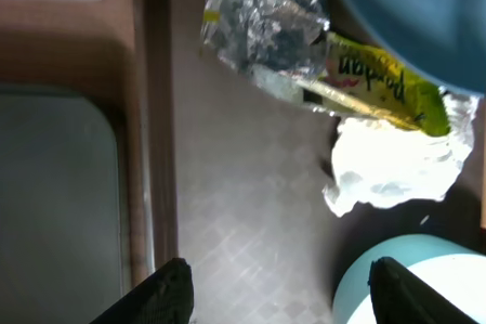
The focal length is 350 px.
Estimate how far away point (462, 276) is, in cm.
22.9
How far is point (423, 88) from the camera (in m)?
0.185
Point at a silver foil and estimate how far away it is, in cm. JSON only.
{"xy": [265, 27], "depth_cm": 17.2}
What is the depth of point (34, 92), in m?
0.177
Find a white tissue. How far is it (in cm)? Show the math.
Position in the image: (397, 166)
Endpoints: (332, 165), (473, 143)
Apparent span = √((473 - 332)² + (165 - 143)²) = 143 px
Real span ≈ 8.0 cm
Depth = focal length × real span / apparent span = 350 × 8.0 / 143 = 19.6 cm
